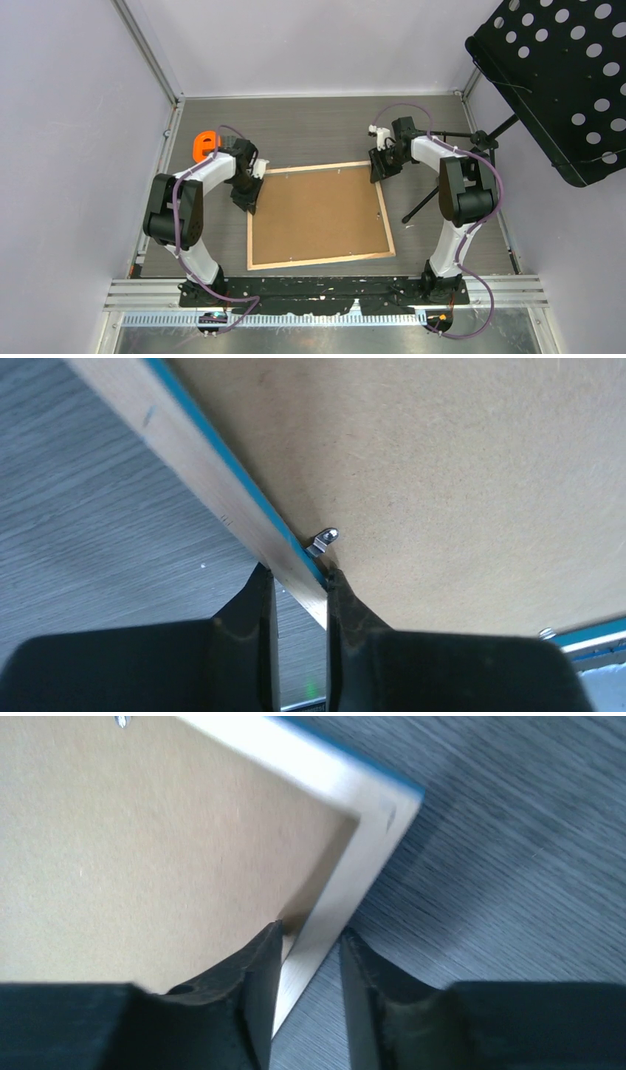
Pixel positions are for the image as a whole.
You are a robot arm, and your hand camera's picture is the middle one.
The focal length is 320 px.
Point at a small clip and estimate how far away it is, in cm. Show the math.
Position in the image: (323, 540)
Endpoints: (310, 555), (333, 527)
Apparent size = √((333 − 310)² + (555 − 527)²) = 36 px
Physical size ≈ 1.8 cm
Depth = focal length × physical size ÷ apparent size = 320 × 1.8 ÷ 36 = 16.0 cm
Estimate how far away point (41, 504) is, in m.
0.117
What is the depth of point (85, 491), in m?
0.115
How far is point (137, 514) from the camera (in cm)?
12.6
